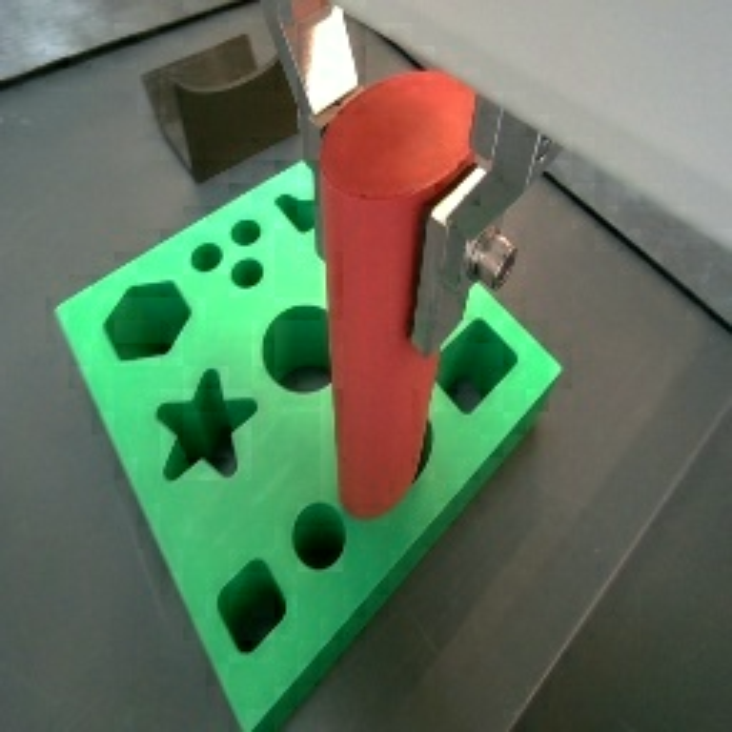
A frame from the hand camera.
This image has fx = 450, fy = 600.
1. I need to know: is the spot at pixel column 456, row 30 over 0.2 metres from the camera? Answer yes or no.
no
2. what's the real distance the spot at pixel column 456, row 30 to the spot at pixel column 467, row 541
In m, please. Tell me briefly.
~0.244 metres
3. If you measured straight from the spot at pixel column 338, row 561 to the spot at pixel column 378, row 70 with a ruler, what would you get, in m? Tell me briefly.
roughly 0.462 metres
